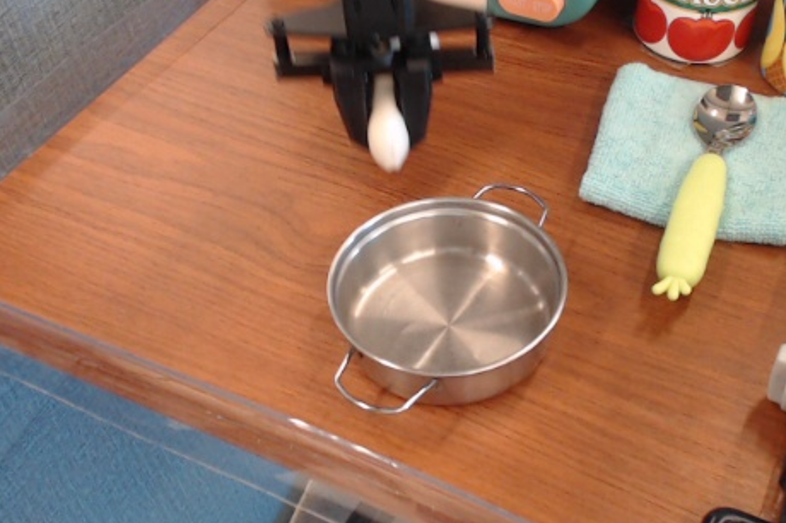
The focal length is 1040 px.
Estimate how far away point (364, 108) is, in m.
0.49
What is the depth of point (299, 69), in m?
0.48
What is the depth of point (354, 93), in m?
0.48
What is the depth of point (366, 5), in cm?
44.7
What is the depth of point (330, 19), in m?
0.47
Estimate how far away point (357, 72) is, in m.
0.47
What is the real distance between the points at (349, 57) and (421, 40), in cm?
3.3
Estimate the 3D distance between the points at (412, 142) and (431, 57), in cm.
4.8
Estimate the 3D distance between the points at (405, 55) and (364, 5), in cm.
3.7
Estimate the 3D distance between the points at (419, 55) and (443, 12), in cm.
2.2
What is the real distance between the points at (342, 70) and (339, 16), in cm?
2.5
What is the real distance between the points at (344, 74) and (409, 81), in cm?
2.9
